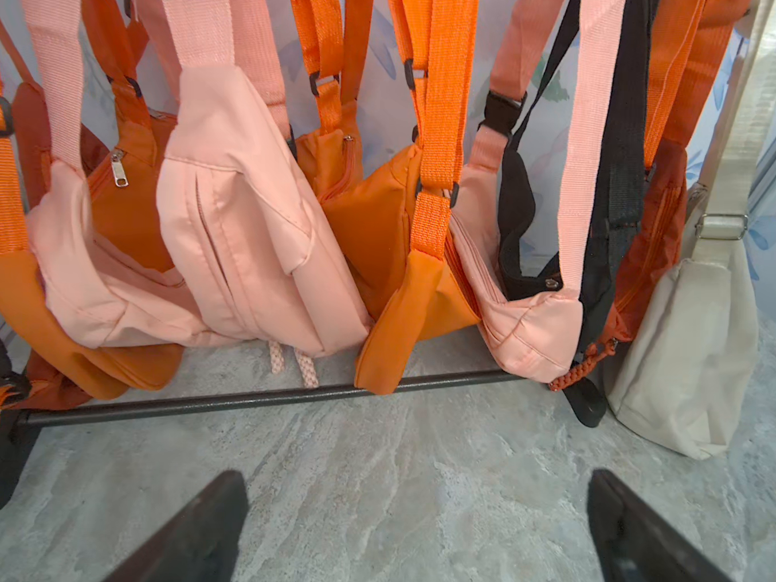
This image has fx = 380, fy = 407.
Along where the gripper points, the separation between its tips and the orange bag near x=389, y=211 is 0.190 m.
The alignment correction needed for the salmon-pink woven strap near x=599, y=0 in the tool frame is 0.102 m right and 0.115 m up.
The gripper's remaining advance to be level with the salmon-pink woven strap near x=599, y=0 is 0.192 m.
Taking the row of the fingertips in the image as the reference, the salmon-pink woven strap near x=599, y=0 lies above it.
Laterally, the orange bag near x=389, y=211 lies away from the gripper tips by 0.020 m left.
